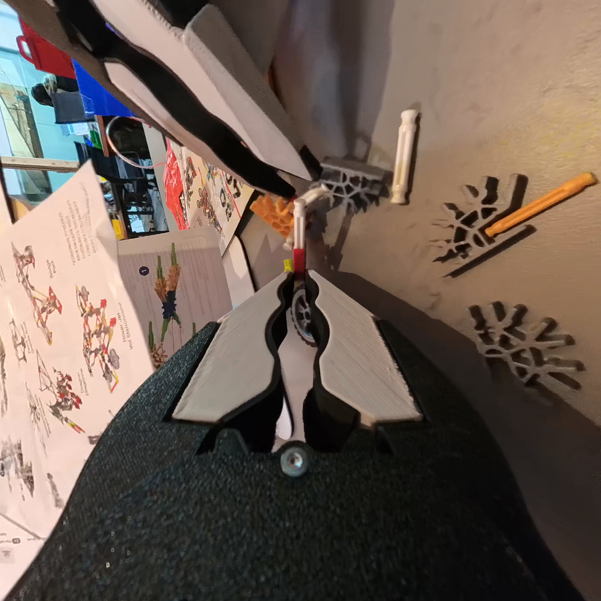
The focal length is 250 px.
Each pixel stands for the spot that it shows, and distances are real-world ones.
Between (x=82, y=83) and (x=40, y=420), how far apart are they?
0.376 metres

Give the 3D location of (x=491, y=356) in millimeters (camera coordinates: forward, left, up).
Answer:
(88, -67, -20)

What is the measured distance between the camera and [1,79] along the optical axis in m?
3.936

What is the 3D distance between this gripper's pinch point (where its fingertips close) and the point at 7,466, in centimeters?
27.1

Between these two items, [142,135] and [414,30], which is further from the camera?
[142,135]

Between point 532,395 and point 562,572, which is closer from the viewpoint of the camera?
point 562,572

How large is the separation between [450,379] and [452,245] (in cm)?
5.7

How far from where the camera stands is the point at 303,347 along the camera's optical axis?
7.97 inches

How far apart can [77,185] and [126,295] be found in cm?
5.6

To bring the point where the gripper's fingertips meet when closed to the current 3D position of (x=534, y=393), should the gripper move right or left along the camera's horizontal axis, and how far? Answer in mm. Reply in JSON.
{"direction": "right", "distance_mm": 78}

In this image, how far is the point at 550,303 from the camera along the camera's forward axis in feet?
0.256

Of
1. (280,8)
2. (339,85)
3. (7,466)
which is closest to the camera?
(280,8)

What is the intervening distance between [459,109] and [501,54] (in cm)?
1.5

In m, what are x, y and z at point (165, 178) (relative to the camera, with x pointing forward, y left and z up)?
(0.457, 0.245, 0.221)

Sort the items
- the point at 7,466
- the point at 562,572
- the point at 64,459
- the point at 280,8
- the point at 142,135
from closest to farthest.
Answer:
the point at 562,572, the point at 280,8, the point at 64,459, the point at 7,466, the point at 142,135

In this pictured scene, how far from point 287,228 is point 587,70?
0.121 m

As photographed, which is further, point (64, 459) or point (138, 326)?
point (64, 459)

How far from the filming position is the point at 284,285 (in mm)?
119

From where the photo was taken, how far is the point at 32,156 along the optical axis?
4.151m

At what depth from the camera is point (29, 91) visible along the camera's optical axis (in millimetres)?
3972

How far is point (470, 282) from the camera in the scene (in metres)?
0.095

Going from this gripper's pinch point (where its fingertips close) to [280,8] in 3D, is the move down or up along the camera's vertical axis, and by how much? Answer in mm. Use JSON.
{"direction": "up", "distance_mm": 101}

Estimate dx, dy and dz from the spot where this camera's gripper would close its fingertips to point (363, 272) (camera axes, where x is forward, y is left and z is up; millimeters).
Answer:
(-15, -34, 0)

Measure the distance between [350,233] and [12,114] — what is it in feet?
21.925

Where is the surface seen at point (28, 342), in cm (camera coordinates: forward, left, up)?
(14.2, 15.4, -2.4)

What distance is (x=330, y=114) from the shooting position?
133mm

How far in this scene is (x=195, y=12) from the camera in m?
0.077
